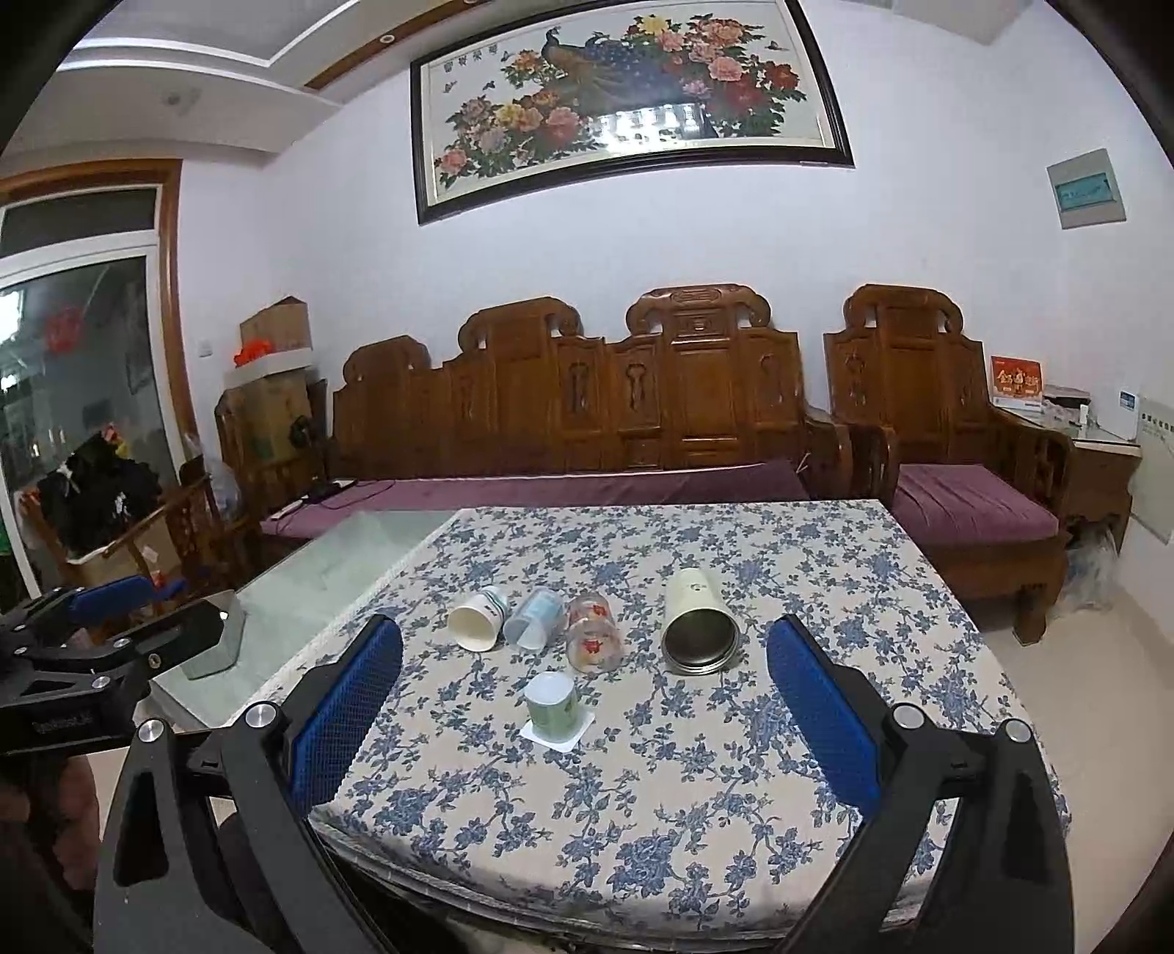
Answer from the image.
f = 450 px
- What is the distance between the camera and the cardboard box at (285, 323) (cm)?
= 184.7
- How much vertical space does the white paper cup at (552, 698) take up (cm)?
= 6.1
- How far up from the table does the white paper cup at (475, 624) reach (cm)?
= 6.5
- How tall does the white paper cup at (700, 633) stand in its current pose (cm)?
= 8.9
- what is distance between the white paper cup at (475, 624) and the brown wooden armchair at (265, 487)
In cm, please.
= 167.2
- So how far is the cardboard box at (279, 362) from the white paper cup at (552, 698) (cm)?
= 214.4
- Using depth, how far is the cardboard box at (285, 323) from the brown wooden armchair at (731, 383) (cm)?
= 215.0
